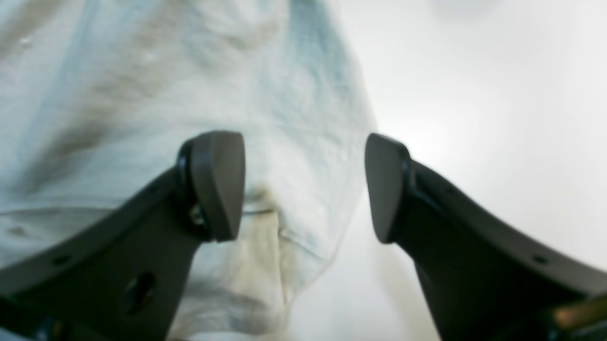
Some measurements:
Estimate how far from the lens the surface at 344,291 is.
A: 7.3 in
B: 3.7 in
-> A
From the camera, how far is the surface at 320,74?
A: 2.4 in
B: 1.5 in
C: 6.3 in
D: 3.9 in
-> C
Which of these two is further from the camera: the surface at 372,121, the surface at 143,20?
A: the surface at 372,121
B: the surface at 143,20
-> A
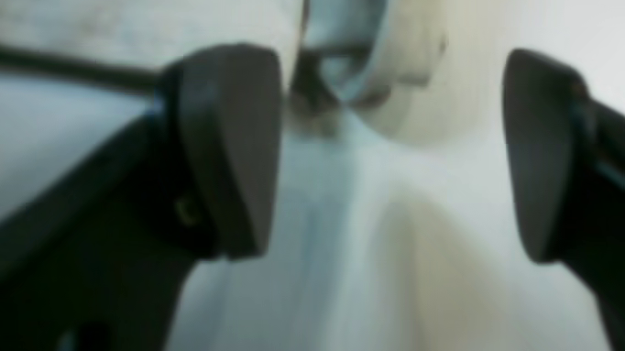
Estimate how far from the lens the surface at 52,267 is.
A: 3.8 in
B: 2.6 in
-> B
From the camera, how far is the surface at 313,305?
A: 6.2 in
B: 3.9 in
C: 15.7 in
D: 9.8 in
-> A
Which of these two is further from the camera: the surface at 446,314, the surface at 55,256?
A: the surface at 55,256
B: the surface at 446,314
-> B
